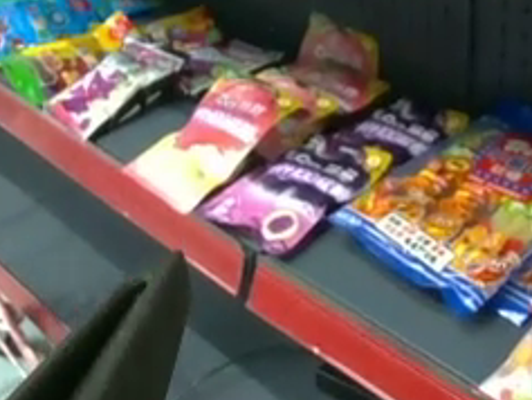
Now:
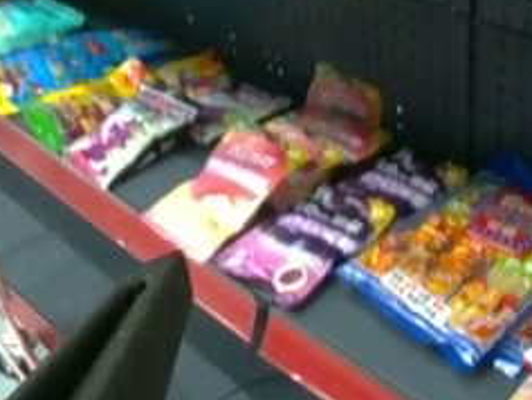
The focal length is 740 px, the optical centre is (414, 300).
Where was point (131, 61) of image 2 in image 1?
[116, 16]
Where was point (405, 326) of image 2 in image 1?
[402, 272]
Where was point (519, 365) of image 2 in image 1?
[526, 312]
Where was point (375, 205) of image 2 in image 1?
[372, 153]
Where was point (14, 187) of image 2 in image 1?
[2, 161]
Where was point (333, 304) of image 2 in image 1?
[325, 251]
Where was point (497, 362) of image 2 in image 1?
[501, 312]
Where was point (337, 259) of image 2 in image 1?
[330, 206]
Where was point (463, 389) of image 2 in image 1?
[465, 337]
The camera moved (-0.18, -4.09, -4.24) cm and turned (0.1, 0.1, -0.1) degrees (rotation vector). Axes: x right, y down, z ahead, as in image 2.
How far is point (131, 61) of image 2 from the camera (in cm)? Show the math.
Match in image 1: (116, 16)
Lens distortion: small
Without the rotation = (116, 16) rotated by (-0.1, -0.1, 0.1) degrees = (115, 17)
Disparity in y = 17 - 61 = -44 px
Pixels from centre = 17 - 300 = -283 px
Depth = (focal length * move down - pixels from centre * move ahead) / disparity = (740 * (-4.09) - (-283) * (-4.24)) / (-44) = (-3026.6 - 1199.92) / (-44) = -4226.52 / (-44) = 96.1 cm
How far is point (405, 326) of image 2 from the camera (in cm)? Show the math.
Match in image 1: (402, 272)
Lens distortion: small
Without the rotation = (402, 272) rotated by (-0.1, -0.1, 0.1) degrees = (401, 273)
Disparity in y = 273 - 326 = -53 px
Pixels from centre = 273 - 300 = -27 px
Depth = (focal length * move down - pixels from centre * move ahead) / disparity = (740 * (-4.09) - (-27) * (-4.24)) / (-53) = (-3026.6 - 114.48) / (-53) = -3141.08 / (-53) = 59.3 cm
